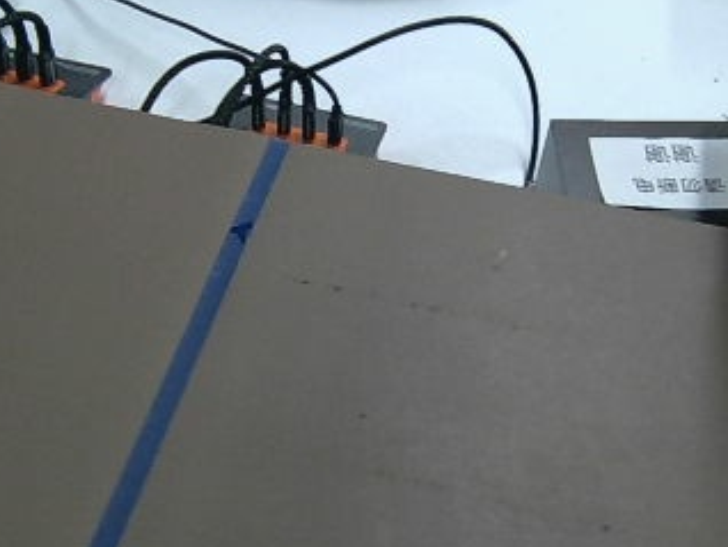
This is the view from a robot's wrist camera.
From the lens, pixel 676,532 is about 39 centimeters away.
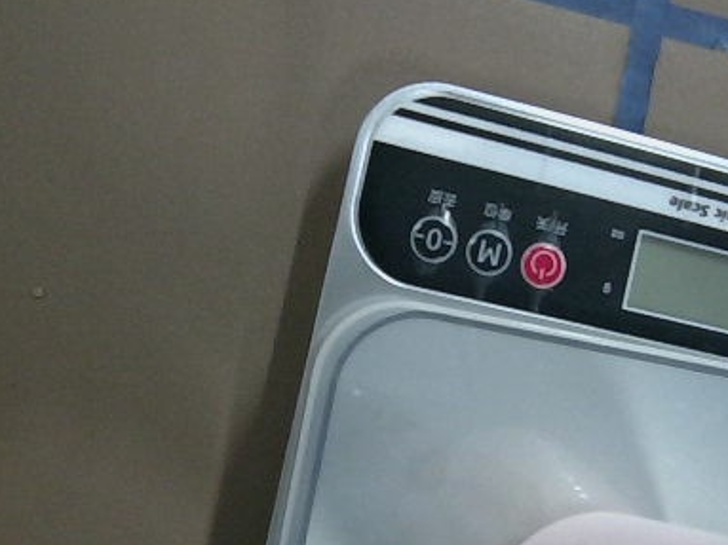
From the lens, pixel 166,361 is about 23 centimeters away.
